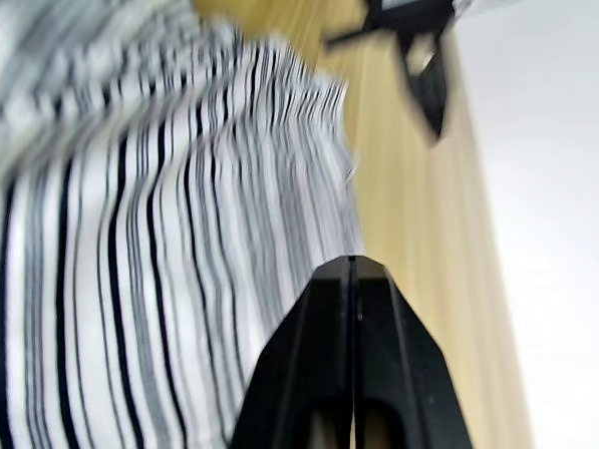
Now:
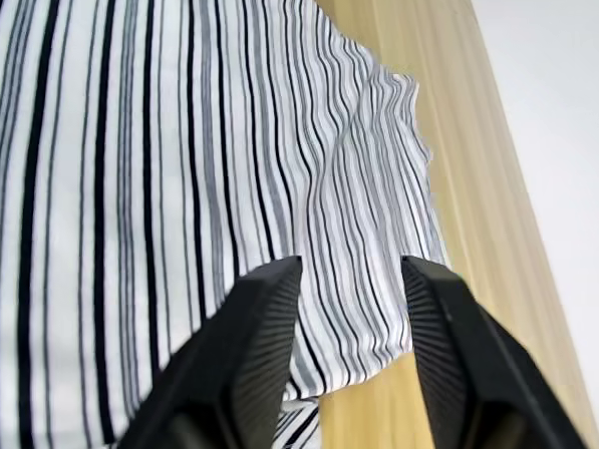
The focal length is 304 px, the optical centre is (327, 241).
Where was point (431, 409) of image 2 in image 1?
on the gripper
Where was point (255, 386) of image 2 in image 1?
on the gripper
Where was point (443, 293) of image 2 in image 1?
on the gripper
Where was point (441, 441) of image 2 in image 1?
on the gripper
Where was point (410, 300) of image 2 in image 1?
on the gripper
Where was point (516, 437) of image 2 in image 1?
on the gripper
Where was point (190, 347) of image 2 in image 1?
on the gripper
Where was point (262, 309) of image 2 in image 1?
on the gripper
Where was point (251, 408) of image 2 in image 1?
on the gripper
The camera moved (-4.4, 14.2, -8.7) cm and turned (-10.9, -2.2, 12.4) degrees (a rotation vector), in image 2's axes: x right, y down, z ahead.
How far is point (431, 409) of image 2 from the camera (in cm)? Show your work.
Match in image 1: it moves with the camera, so can't triangulate
Depth: about 7.3 cm
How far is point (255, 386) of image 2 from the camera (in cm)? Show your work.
Match in image 1: it moves with the camera, so can't triangulate
Depth: about 6.4 cm
